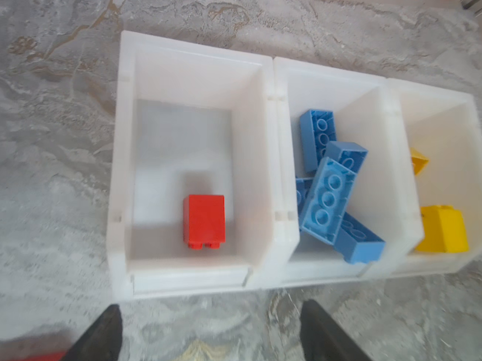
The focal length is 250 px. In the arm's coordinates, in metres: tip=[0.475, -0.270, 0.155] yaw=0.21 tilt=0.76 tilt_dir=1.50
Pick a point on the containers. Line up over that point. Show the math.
Containers: at (194, 48)
Spot straight below the gripper: (175, 282)
Error right in the picture ≈ 0.003 m
Error up in the picture ≈ 0.162 m
Picture right, in the arm's axes = (cos(yaw), sin(yaw)) = (cos(0.21), sin(0.21)) = (0.978, 0.208)
Picture up, in the arm's axes = (-sin(yaw), cos(yaw)) = (-0.208, 0.978)
Move = error right × picture right + error up × picture up = 0.003 × (0.978, 0.208) + 0.162 × (-0.208, 0.978) = (-0.031, 0.159) m
Target = tip + move = (0.475, -0.270) + (-0.031, 0.159) = (0.444, -0.111) m
Distance to move = √((-0.031)² + 0.159²) = 0.162 m
Already lined up (within 0.02 m)? 0.162 ≥ 0.02, so no
